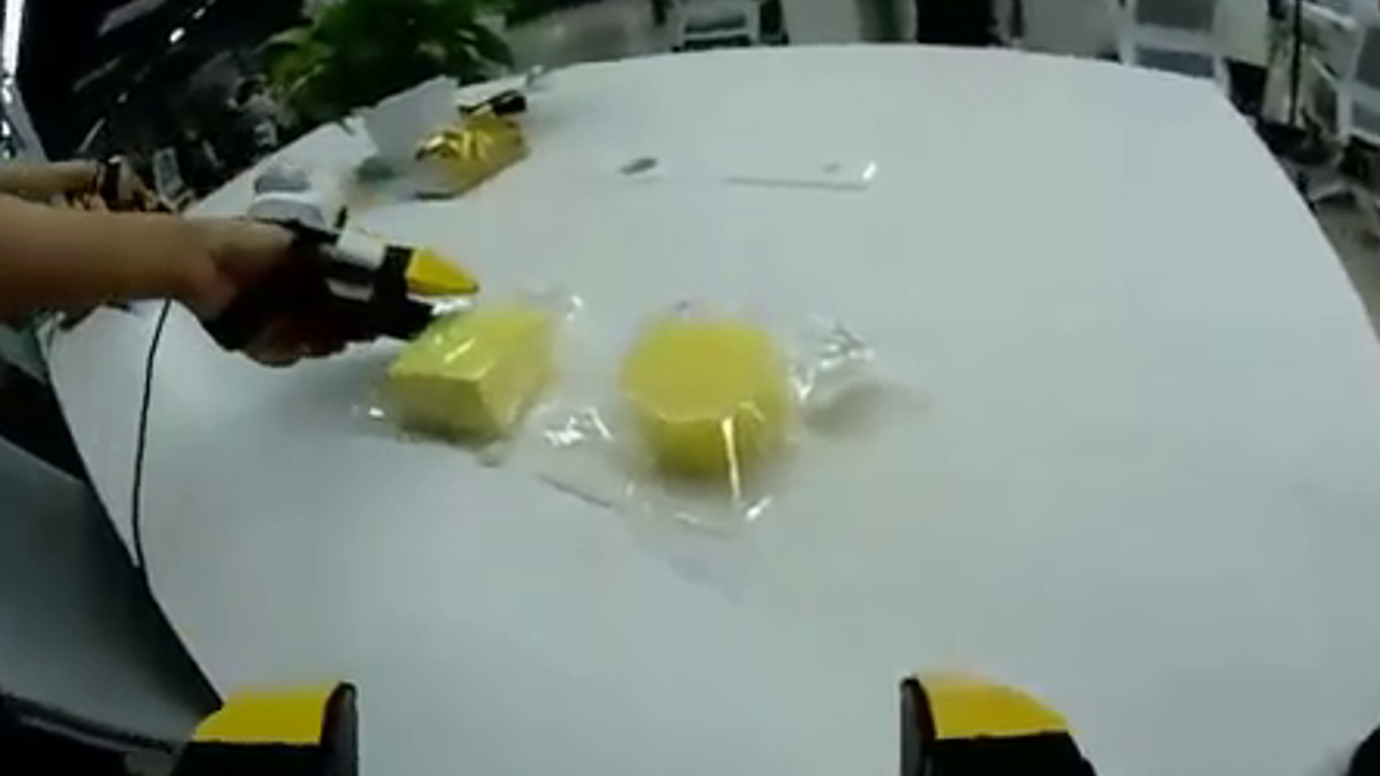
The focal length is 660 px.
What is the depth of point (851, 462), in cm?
29.3
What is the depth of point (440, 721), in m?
0.24
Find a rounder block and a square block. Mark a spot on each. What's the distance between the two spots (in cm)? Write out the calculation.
Rounder block: at (708, 397), depth ≈ 29.8 cm
Square block: at (475, 366), depth ≈ 36.7 cm
Gap in the image plane ≈ 12.4 cm
Depth gap = 36.7 - 29.8 = 6.9 cm
Distance = √(gap in the image plane² + depth gap²) = √(12.4² + 6.9²) = 14.2 cm
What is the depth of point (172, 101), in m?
3.98
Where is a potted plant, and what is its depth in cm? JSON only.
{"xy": [384, 20], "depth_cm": 76.1}
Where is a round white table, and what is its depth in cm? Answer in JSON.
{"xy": [1123, 381], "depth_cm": 27.4}
